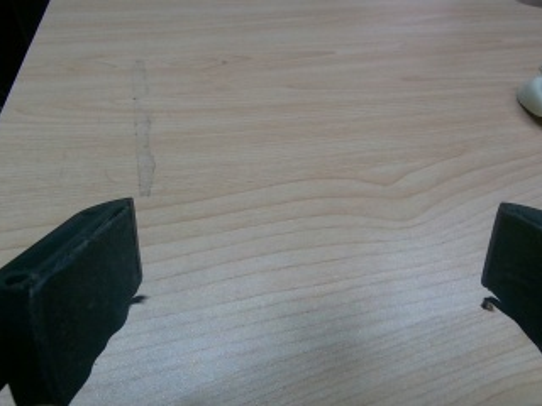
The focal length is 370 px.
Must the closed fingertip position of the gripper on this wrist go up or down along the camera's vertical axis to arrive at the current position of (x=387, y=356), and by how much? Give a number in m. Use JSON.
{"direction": "down", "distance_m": 0.046}

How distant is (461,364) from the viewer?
126mm

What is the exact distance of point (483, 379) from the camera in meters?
0.12

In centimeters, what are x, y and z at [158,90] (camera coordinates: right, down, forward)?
(-7.7, -7.7, 25.2)

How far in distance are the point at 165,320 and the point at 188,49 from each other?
0.24 metres

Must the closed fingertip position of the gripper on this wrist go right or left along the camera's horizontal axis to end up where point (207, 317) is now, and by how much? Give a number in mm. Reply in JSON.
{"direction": "left", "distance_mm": 35}

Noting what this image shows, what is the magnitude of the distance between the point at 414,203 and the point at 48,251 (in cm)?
16.0

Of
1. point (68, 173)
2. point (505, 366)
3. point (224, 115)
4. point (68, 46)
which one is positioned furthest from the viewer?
point (68, 46)

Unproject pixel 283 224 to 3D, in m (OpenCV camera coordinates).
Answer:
(0.006, 0.010, 0.169)

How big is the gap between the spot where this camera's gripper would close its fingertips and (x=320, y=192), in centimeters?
7.4

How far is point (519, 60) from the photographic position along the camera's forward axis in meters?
0.32

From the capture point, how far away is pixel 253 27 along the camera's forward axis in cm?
34.5

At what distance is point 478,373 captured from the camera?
0.407 ft

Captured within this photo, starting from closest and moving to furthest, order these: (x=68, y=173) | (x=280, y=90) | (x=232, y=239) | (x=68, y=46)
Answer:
(x=232, y=239), (x=68, y=173), (x=280, y=90), (x=68, y=46)

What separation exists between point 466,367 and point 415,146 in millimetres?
130

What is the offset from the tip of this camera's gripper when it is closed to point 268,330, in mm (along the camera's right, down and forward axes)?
(-13, 38, 19)

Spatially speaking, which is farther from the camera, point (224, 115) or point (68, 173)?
point (224, 115)

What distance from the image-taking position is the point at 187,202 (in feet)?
0.58

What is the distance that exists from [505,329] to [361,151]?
0.373ft

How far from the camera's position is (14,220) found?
164 mm

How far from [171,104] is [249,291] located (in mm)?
149

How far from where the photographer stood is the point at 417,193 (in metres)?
0.19

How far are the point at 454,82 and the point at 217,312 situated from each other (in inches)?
10.03

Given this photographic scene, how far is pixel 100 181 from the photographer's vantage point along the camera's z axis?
0.18 meters

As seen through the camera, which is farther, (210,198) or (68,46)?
(68,46)

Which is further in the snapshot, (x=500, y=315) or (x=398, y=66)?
(x=398, y=66)

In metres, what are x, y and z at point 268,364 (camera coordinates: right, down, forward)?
(-0.001, 0.055, 0.124)
